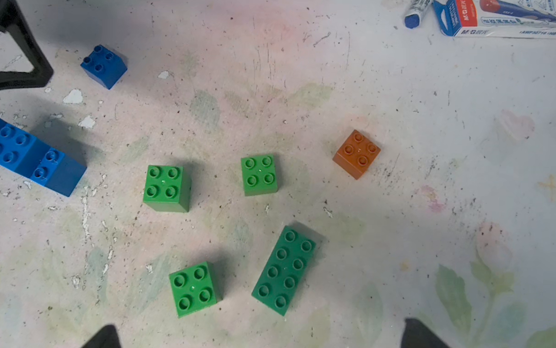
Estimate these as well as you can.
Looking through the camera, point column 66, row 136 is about 12.1 inches away.
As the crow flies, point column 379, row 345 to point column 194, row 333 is 6.3 inches.
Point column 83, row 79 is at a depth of 12.9 inches.
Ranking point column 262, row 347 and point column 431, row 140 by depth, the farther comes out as point column 431, row 140.
